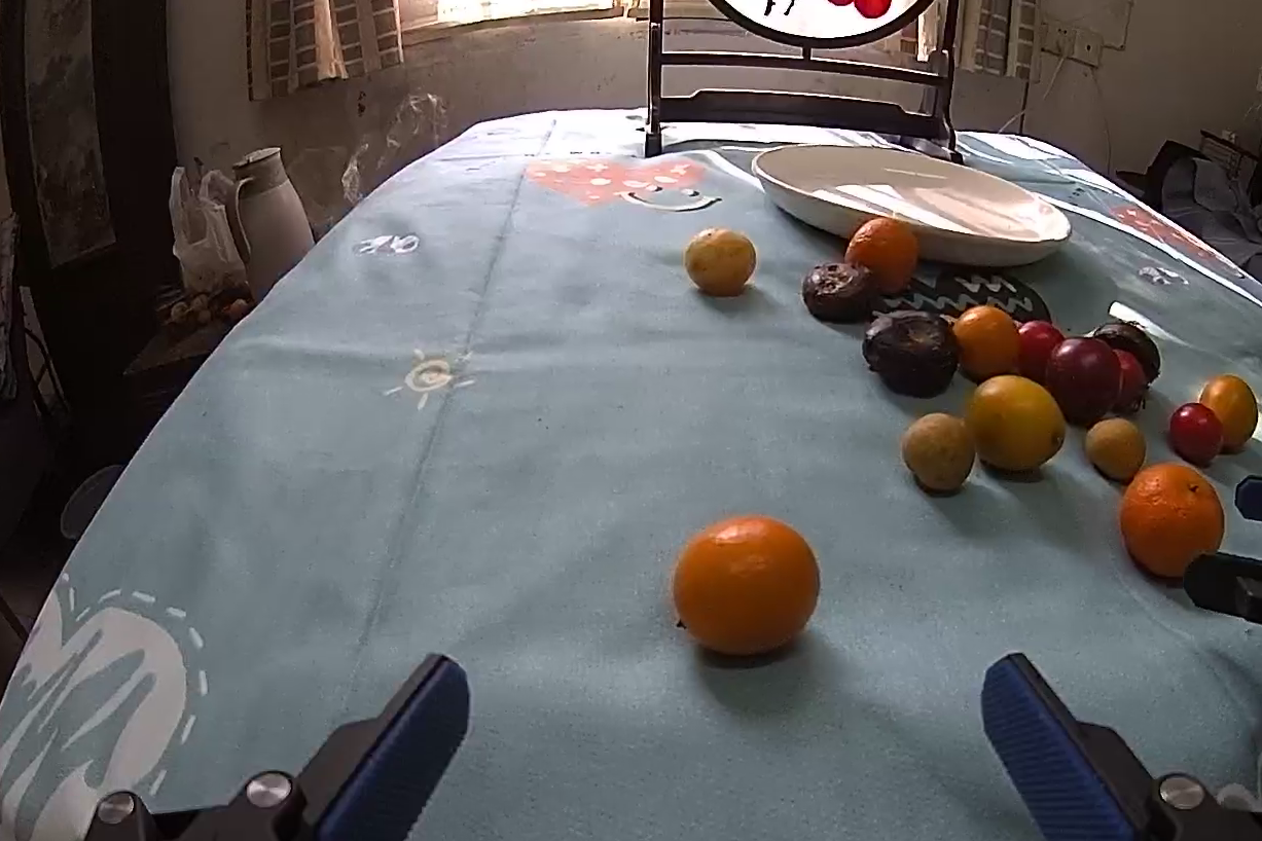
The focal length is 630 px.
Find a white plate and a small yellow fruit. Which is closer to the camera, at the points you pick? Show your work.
White plate: pixel (970, 217), depth ≈ 47.9 cm
Small yellow fruit: pixel (719, 259), depth ≈ 33.0 cm
Depths: 33.0 < 47.9
Closer: small yellow fruit
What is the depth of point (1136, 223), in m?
0.545
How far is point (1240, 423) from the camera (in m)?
0.249
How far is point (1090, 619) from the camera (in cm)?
17.7
